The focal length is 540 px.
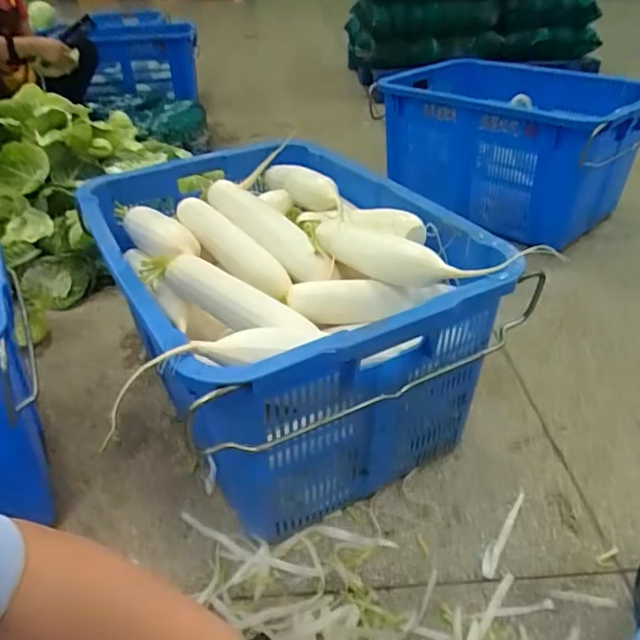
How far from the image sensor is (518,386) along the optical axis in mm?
1038

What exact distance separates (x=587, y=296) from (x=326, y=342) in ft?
3.124

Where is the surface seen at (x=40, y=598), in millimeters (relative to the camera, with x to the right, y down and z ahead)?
(-134, 133, 260)

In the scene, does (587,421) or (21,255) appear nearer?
(587,421)

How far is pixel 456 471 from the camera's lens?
2.986 feet

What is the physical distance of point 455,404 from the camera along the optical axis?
821 mm

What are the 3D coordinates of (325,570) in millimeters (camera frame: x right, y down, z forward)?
(7, 350, 758)

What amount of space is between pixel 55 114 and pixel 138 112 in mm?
612

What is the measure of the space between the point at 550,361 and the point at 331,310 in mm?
549

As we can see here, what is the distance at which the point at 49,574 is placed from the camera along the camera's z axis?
0.264m

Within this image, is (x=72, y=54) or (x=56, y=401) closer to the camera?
(x=56, y=401)

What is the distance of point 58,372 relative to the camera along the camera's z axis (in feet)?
3.870

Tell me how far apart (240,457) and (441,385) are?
0.292 m

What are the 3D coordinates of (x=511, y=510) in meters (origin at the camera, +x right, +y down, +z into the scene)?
(0.293, 0.292, 0.830)

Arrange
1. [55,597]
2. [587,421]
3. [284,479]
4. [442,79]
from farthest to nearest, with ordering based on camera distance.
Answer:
1. [442,79]
2. [587,421]
3. [284,479]
4. [55,597]

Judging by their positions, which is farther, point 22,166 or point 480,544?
point 22,166

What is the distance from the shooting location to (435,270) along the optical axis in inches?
28.57

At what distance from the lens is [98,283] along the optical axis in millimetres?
1402

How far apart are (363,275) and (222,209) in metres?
0.277

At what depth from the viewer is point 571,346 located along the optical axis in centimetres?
113.7

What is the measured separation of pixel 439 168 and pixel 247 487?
1.112 m

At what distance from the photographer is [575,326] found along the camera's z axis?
121.0 centimetres

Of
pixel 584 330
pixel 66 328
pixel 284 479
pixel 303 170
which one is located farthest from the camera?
pixel 66 328
